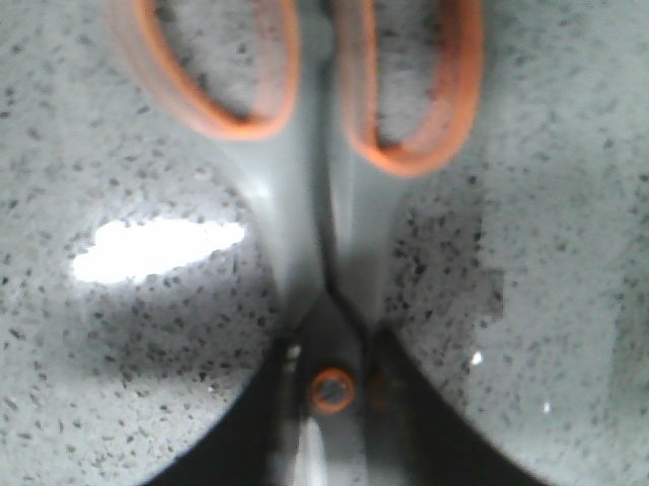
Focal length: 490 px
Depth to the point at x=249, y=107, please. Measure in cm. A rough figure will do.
~11 centimeters
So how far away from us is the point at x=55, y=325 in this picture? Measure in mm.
~119 millimeters
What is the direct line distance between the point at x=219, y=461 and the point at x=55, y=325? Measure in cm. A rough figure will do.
~7 centimeters
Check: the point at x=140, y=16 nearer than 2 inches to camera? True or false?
False
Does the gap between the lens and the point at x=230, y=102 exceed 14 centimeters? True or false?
False
